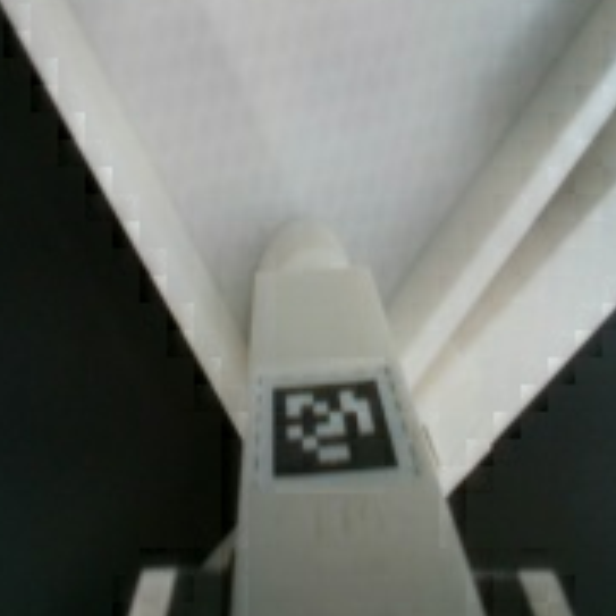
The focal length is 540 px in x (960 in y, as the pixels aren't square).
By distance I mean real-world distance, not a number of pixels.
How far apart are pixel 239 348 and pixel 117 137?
50mm

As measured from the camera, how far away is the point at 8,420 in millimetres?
175

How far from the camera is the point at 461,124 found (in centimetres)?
17.7

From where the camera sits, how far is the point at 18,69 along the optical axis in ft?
0.520

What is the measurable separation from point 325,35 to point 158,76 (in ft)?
0.168

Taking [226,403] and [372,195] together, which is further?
[372,195]

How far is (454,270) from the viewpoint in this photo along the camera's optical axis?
0.547 feet

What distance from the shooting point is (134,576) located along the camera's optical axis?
0.190 metres

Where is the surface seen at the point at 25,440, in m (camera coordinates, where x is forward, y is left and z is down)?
(0.177, 0.093, 0.025)

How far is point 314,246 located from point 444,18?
5.8cm

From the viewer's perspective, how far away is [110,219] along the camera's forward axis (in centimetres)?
16.9

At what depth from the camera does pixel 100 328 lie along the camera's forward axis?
174mm

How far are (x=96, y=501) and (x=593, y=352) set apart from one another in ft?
0.589

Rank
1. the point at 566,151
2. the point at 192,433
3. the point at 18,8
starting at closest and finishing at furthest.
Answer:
the point at 18,8, the point at 566,151, the point at 192,433

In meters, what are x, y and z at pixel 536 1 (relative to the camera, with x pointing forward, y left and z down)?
(0.173, -0.073, -0.055)

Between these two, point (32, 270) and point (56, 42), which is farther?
point (32, 270)

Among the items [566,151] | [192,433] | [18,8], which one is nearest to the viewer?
[18,8]

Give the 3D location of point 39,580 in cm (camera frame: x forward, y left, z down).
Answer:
(18.5, 9.3, 5.3)

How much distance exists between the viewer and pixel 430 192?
179 mm

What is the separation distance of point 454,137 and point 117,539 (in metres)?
0.138

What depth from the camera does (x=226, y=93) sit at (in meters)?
0.166

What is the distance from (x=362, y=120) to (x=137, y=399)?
0.090m

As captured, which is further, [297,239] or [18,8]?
[297,239]
